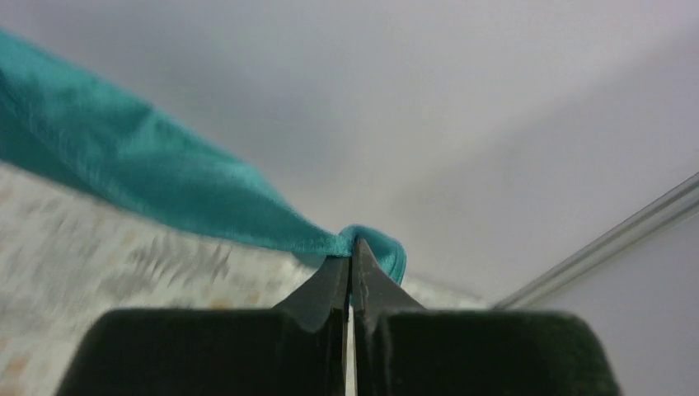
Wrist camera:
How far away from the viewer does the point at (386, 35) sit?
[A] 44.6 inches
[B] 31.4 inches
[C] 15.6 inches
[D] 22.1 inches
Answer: C
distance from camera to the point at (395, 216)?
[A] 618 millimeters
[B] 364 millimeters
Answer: A
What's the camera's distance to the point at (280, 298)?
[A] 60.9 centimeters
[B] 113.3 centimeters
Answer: A
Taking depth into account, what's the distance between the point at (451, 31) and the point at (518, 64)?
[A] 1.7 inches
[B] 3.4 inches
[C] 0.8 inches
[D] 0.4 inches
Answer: B
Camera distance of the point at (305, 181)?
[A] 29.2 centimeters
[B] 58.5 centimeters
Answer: B
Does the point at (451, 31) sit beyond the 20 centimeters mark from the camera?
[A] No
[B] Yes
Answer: B
